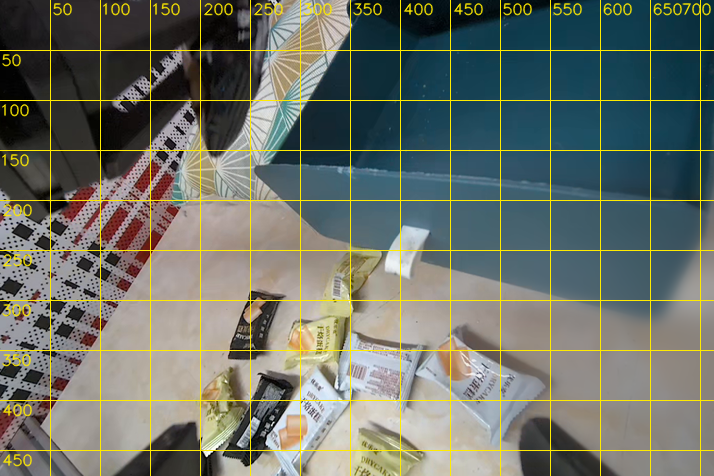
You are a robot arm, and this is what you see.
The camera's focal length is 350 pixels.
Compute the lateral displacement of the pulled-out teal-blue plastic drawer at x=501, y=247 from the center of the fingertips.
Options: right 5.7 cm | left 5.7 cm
right 5.7 cm

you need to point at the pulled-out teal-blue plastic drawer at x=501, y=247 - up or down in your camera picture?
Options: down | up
up

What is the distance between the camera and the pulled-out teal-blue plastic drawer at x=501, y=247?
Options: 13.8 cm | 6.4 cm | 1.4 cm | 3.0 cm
13.8 cm

